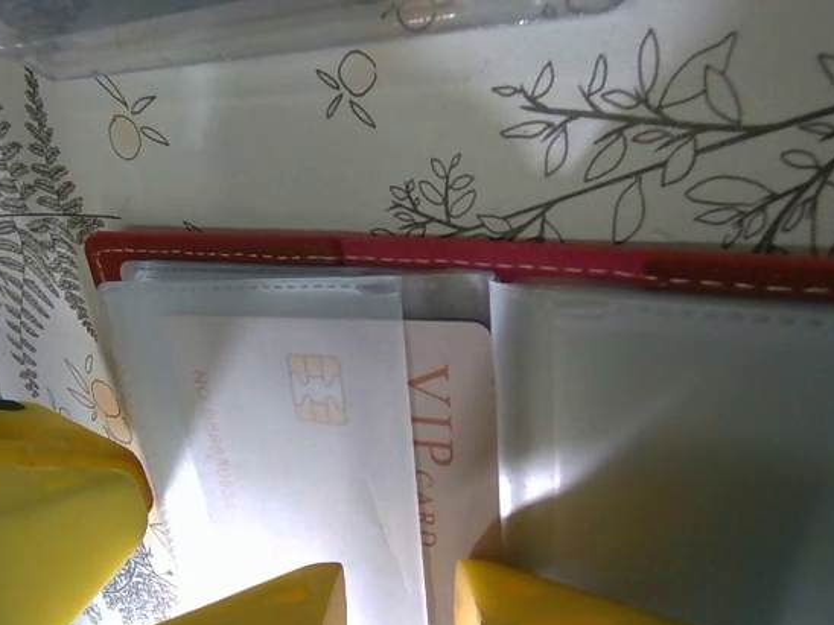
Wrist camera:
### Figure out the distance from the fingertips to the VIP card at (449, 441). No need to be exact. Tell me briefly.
1 in, roughly.

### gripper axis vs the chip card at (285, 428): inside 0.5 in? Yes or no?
no

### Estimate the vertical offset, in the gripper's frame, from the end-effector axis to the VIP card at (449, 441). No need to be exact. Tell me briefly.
Move the gripper 1 in up.

